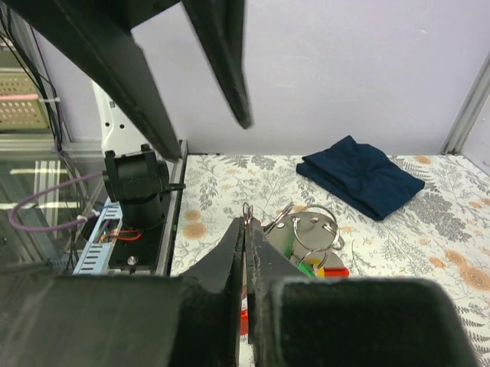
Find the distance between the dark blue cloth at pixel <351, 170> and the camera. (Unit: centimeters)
62.9cm
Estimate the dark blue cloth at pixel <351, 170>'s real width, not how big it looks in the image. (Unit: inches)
8.1in
